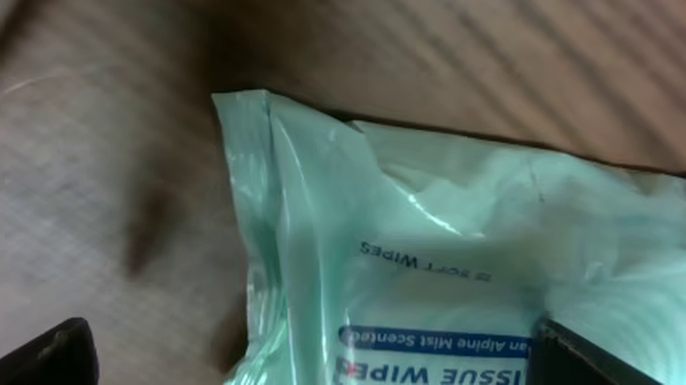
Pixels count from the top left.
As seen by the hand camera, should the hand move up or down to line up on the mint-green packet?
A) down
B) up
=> B
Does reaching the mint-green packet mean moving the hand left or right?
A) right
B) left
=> A
